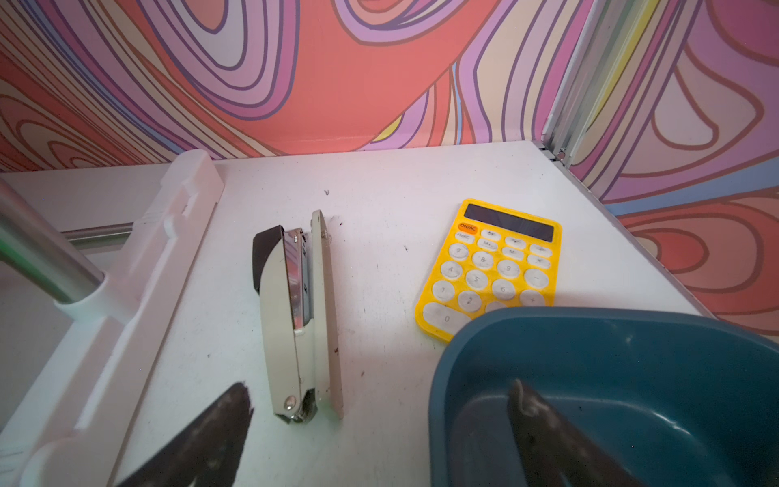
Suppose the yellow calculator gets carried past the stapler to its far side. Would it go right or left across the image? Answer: Left.
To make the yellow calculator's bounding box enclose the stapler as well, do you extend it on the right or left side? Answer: Left.
